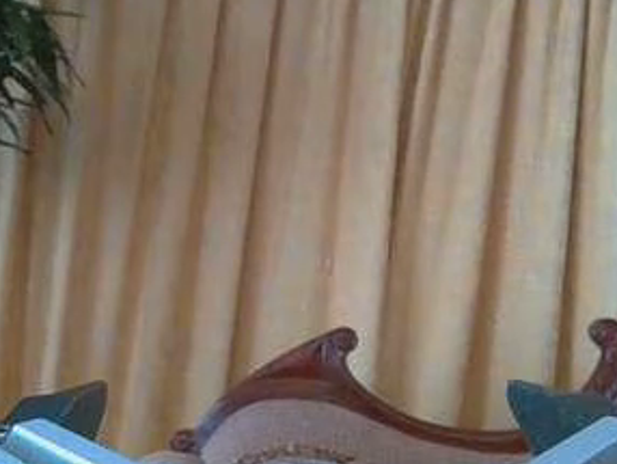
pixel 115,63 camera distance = 8.1 feet
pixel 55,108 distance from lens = 8.1 feet
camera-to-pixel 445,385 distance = 7.7 feet
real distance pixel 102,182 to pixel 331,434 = 3.6 feet
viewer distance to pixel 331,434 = 5.8 feet
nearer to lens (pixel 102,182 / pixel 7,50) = pixel 7,50
